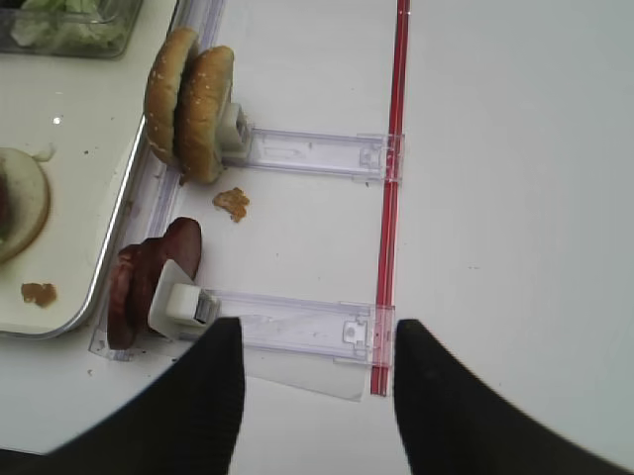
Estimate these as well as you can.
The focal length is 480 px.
Left or right of the claw is the bun near (179, 49)? Answer in JSON.
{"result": "left"}
Would the hand remain short of the meat patty near (135, 276) following a 30 centimeters forward move along its axis? Answer in JSON.
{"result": false}
To get my fingers lined up with the crumb near (232, 200), which way and how far do I move sideways, in centimetres? Answer in JSON. Count left as positive.
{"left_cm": 6.2}
how far in front of the tool tip is the bun near (179, 49), along the approach
(in centimetres) Answer in JSON.
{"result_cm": 20.5}
Along the gripper's own up/down axis, how far is the bun near (179, 49) from the gripper's pointing line, in centimetres? Answer in JSON. Count down as positive.
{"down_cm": -6.3}
Is the meat patty near (135, 276) left or right of the gripper, and by how much, in centimetres? Answer in JSON. Positive means left.
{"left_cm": 10.2}
What is the depth value of the crumb near (232, 200), in centimetres? Answer in JSON.
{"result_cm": 35.1}
